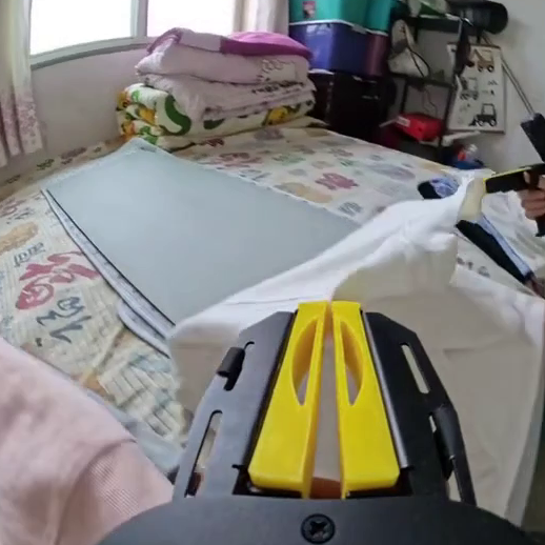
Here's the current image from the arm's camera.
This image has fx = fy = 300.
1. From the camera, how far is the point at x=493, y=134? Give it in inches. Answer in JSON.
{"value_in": 72.7}
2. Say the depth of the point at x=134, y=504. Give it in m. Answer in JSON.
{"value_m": 0.163}
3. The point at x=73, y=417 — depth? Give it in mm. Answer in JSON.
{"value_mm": 213}
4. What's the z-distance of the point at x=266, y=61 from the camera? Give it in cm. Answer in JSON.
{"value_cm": 132.2}
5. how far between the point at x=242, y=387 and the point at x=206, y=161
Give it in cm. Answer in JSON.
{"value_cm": 124.4}
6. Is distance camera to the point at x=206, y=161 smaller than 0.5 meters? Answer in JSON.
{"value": false}
